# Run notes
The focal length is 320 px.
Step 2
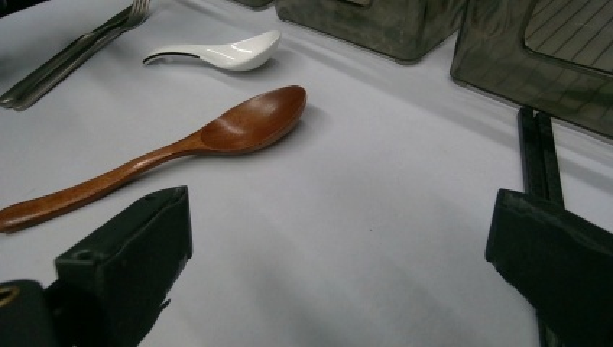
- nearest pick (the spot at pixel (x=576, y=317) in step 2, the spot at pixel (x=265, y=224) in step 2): spot at pixel (x=576, y=317) in step 2
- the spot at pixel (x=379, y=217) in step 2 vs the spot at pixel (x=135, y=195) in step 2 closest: spot at pixel (x=379, y=217) in step 2
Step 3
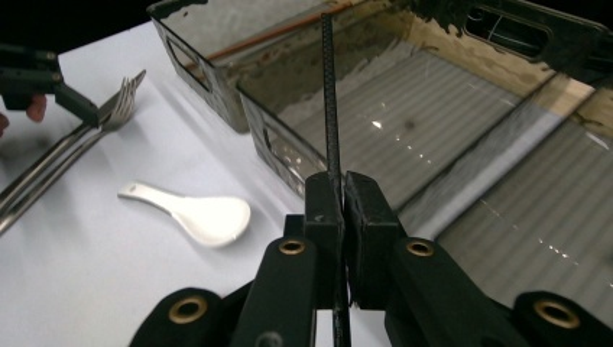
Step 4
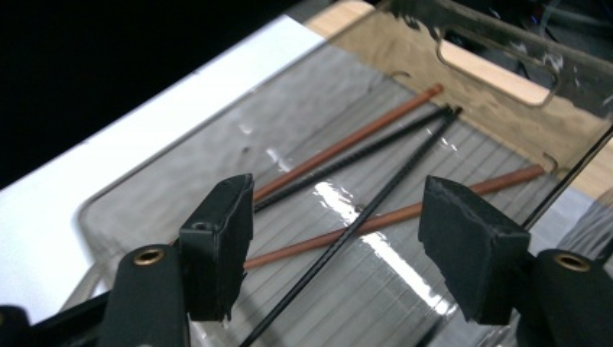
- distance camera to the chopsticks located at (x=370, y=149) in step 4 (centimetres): 24.4
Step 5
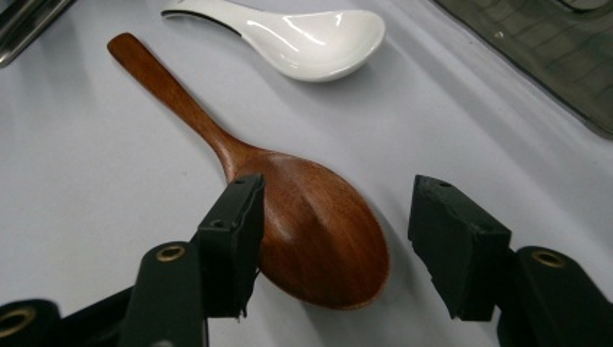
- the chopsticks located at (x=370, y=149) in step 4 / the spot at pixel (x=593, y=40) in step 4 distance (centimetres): 139.4
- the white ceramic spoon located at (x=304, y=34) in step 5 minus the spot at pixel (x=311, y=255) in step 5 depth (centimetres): 4.9
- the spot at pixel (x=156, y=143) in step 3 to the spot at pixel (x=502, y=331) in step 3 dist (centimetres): 32.3
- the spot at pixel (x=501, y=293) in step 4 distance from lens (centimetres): 7.0
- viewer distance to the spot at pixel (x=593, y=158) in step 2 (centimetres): 14.7
